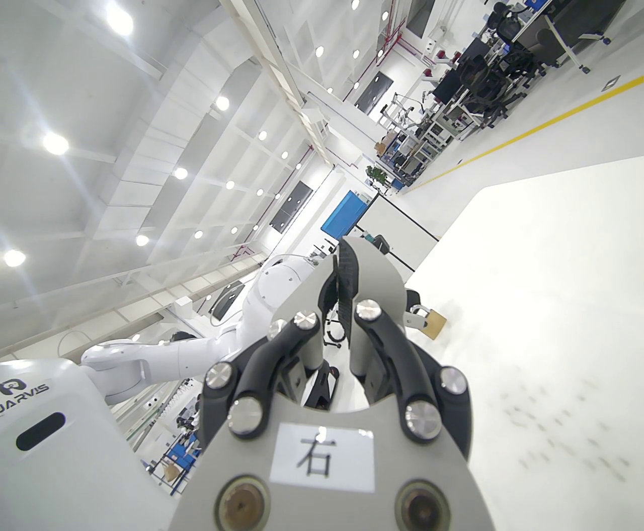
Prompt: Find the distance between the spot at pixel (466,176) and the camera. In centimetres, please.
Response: Approximately 318.0cm

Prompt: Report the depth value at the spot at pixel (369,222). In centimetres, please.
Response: Approximately 217.8cm

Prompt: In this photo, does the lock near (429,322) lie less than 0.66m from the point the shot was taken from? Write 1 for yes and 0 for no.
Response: 1

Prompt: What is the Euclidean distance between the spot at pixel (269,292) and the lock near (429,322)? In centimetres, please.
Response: Approximately 28.3cm

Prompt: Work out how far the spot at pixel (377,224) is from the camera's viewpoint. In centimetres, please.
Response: Approximately 217.3cm

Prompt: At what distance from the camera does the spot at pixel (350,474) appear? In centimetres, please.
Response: Approximately 4.7cm

